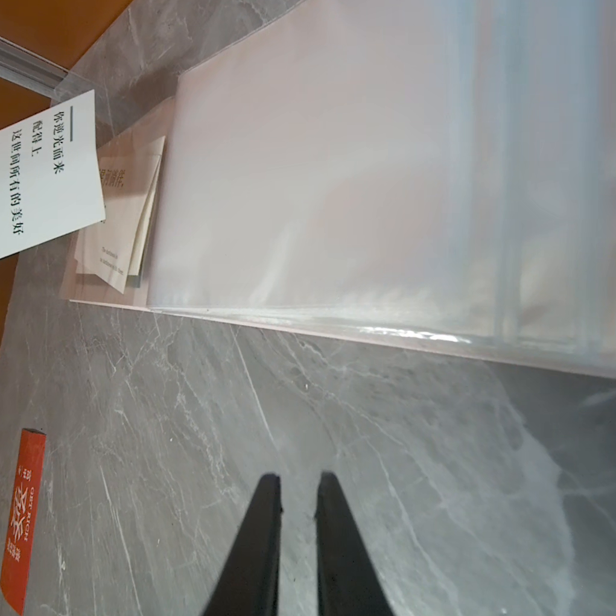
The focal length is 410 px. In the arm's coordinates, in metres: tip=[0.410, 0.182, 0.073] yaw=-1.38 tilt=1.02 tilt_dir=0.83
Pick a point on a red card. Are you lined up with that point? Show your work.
Red card: pixel (28, 474)
Going straight down, the gripper lands at: (423, 465)
Offset right in the image ≈ -0.436 m
Offset up in the image ≈ -0.053 m
Image right, in the arm's axes = (cos(yaw), sin(yaw)) = (cos(-1.38), sin(-1.38)) = (0.190, -0.982)
Image up, in the arm's axes = (-sin(yaw), cos(yaw)) = (0.982, 0.190)
Move = offset right · image right + offset up · image up = -0.436 · (0.190, -0.982) + (-0.053) · (0.982, 0.190) = (-0.135, 0.418) m
Goal = tip + move = (0.410, 0.182) + (-0.135, 0.418) = (0.275, 0.600) m
Length of the move = √((-0.135)² + 0.418²) = 0.439 m
Lined up (within 0.02 m)? 0.439 ≥ 0.02, so no
